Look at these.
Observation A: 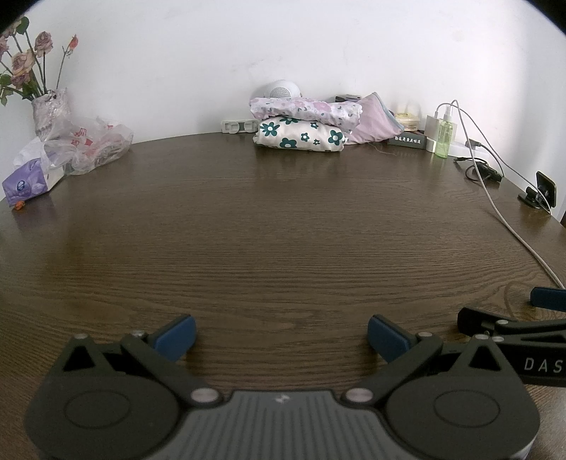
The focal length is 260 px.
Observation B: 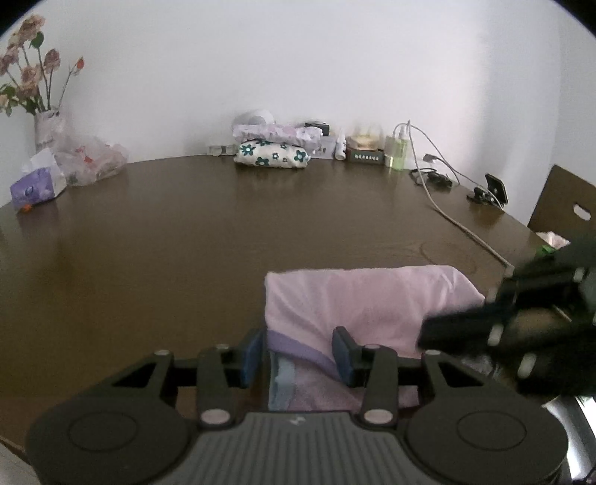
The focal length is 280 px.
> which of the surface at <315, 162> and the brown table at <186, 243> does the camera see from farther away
The surface at <315, 162>.
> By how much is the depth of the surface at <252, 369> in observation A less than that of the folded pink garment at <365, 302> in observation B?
0.032 m.
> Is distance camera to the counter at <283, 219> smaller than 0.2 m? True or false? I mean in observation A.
False.
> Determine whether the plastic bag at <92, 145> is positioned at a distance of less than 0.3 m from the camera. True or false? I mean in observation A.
False.
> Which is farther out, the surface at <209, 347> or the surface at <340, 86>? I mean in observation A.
The surface at <340, 86>.
